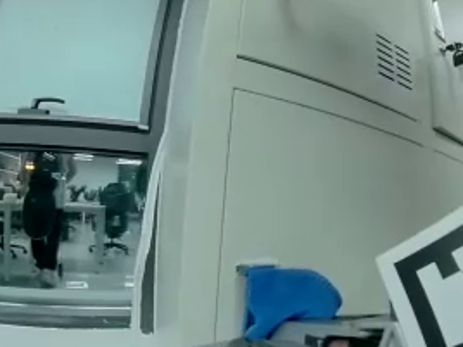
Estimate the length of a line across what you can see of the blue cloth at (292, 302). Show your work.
True size ≈ 7.7 cm
Endpoints: (246, 302), (341, 302)
Apparent size = 341 − 246 = 95 px
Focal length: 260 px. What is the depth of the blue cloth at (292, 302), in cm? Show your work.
Depth = focal length × true size ÷ apparent size = 260 × 7.7 ÷ 95 = 21.1 cm
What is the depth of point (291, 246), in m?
0.23
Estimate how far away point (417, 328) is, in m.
0.09
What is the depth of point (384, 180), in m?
0.28
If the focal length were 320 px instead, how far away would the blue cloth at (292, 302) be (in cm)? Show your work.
Depth = focal length × true size ÷ apparent size = 320 × 7.7 ÷ 95 = 25.9 cm
